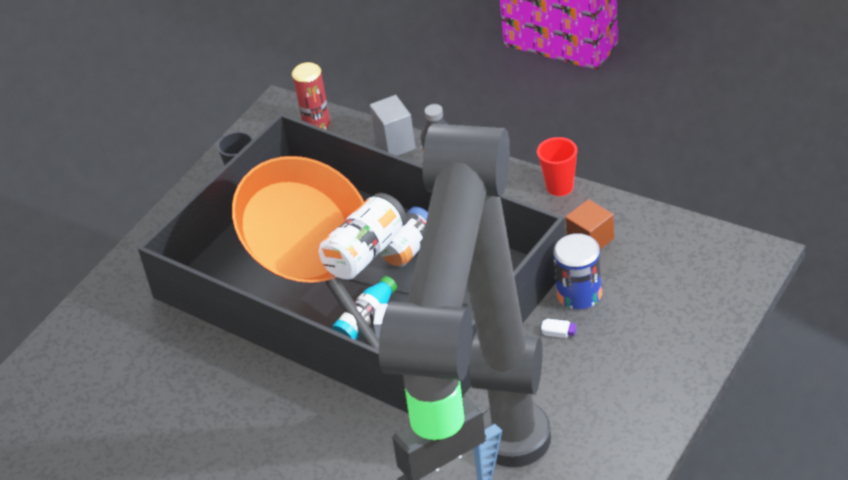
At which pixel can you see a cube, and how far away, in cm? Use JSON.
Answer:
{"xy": [591, 223], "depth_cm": 288.0}

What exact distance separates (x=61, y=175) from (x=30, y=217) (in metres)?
0.155

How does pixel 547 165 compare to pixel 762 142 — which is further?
pixel 762 142

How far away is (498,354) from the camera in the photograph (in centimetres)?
243.0

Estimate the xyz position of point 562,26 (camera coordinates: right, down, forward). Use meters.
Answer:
(0.343, -0.529, 4.198)

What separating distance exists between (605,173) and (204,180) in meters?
1.154

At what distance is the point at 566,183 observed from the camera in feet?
9.848

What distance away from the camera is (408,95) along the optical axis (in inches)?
167.25

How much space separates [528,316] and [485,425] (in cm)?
27.1

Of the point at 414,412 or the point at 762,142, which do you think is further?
the point at 762,142

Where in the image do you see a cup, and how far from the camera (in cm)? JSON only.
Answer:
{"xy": [558, 165], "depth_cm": 296.1}

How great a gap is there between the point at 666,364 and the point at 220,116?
1.871 meters

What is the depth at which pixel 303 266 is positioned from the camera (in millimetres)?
2870

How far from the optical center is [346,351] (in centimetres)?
268.2

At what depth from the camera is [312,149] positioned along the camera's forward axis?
3.092m

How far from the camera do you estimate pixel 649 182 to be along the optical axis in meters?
3.919

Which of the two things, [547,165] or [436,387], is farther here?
[547,165]

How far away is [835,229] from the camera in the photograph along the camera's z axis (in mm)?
3743

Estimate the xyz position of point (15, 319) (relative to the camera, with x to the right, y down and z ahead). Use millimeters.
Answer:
(-920, 179, 3818)
